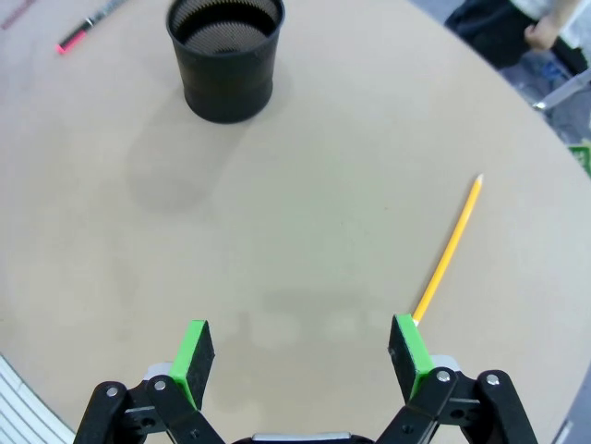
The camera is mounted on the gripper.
What's the distance between the pen holder @ (226, 55) and the yellow pencil @ (450, 248)? Roughly is fine.
=> approximately 10 in
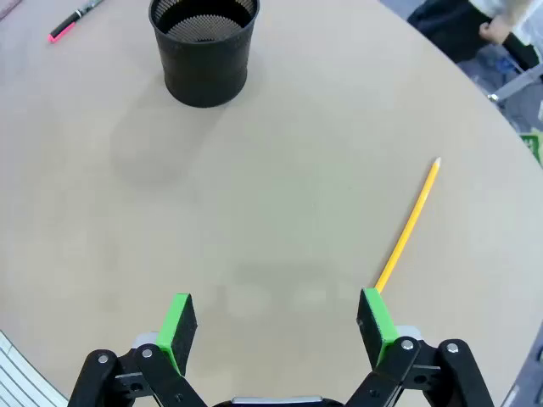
What's the distance between pixel (100, 335) and the yellow pencil @ (409, 227)? Roughly is fine.
=> approximately 12 in
